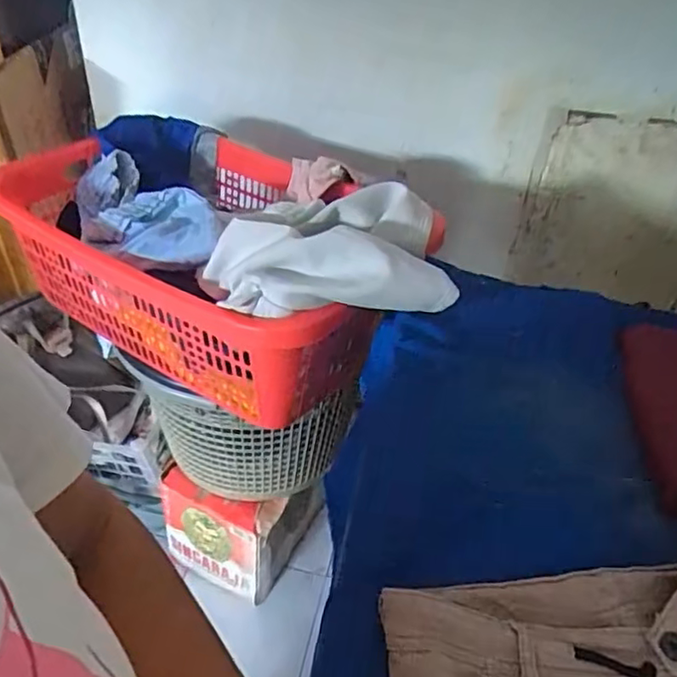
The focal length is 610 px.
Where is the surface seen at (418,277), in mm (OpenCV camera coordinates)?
(87, -66, 656)

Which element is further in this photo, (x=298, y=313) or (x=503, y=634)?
(x=298, y=313)

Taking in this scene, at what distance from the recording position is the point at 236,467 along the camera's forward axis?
3.513ft

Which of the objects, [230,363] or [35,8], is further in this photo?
[35,8]

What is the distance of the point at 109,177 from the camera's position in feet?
3.26

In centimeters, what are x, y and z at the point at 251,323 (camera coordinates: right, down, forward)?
(-9.4, -1.6, 65.9)

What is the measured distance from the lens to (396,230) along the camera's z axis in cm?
74.5

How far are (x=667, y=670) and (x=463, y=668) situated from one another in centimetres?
14.7

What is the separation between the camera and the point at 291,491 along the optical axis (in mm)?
1129

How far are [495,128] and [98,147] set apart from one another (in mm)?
833

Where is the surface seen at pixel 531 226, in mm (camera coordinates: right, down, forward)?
(445, -257, 1397)

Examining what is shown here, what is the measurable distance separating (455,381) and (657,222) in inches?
35.65

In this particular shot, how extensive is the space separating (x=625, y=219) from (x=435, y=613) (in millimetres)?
1160

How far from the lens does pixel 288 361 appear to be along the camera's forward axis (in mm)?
755

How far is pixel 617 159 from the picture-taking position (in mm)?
1278

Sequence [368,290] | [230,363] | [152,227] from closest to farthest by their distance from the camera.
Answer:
[368,290]
[230,363]
[152,227]

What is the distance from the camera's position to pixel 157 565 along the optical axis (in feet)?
1.15

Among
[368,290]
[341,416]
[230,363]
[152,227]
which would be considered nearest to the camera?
[368,290]

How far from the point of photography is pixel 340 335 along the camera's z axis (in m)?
0.78

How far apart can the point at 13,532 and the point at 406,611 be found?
313 mm

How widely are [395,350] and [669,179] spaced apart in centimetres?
91.5

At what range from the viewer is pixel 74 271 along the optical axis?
86.7 centimetres

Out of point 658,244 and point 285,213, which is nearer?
point 285,213
